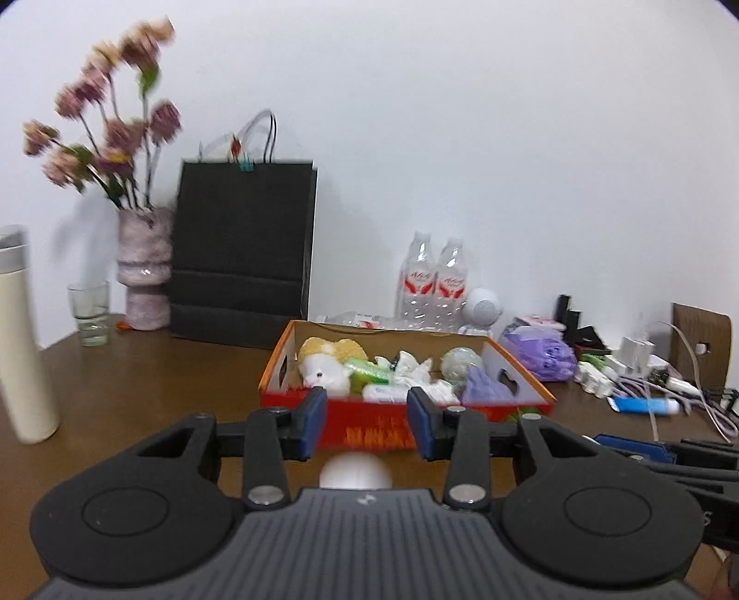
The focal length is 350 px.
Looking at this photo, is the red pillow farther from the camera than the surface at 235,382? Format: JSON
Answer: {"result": null}
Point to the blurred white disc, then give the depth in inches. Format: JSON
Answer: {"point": [355, 470], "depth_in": 12.5}
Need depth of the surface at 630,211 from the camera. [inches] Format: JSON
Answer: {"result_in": 26.5}
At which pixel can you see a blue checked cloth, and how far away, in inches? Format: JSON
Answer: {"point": null, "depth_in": null}
